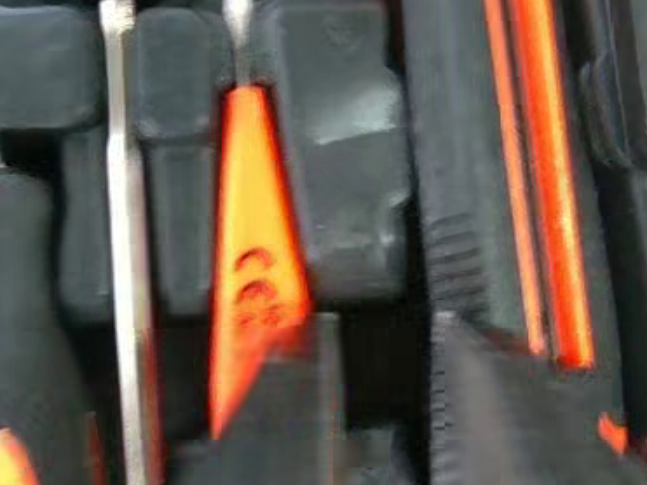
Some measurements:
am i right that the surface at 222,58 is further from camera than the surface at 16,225 yes
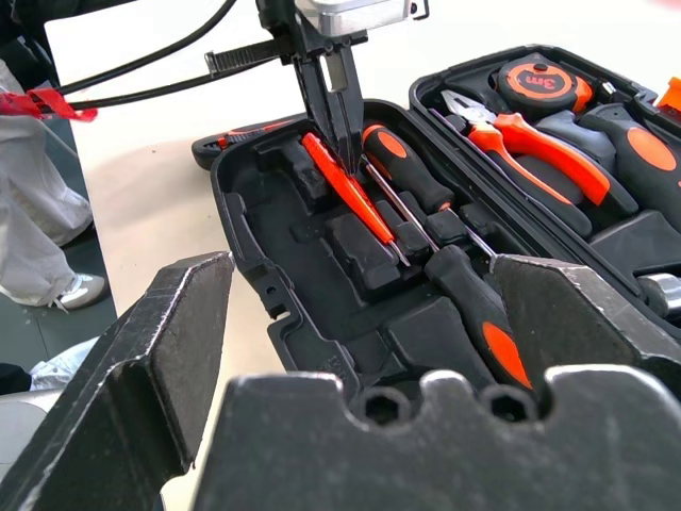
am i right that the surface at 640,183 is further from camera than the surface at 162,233 no
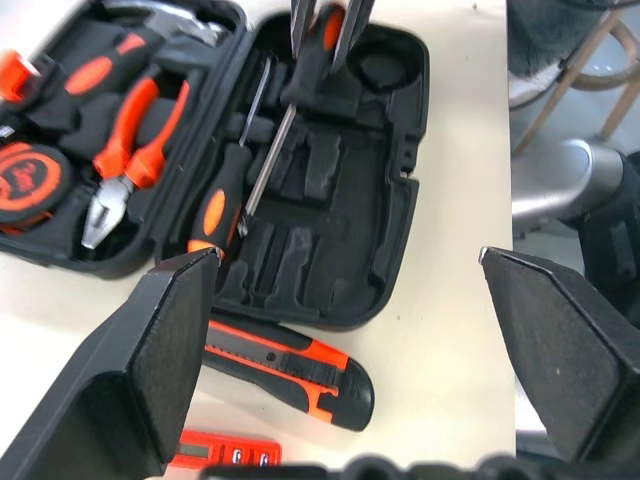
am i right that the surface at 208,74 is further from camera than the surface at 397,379 yes
